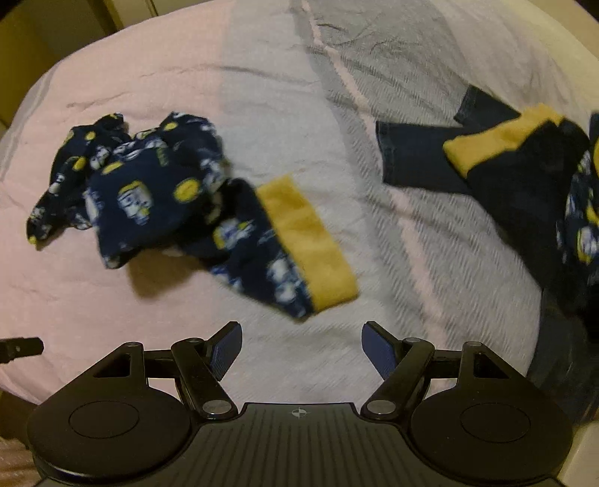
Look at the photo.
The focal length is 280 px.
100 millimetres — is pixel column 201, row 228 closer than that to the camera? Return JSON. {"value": false}
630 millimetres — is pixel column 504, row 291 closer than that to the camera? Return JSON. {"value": true}
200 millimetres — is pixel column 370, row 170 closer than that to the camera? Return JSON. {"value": false}
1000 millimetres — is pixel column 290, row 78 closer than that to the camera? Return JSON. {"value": true}
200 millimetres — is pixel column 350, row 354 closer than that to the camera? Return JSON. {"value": false}
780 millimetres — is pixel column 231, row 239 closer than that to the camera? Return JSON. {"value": true}
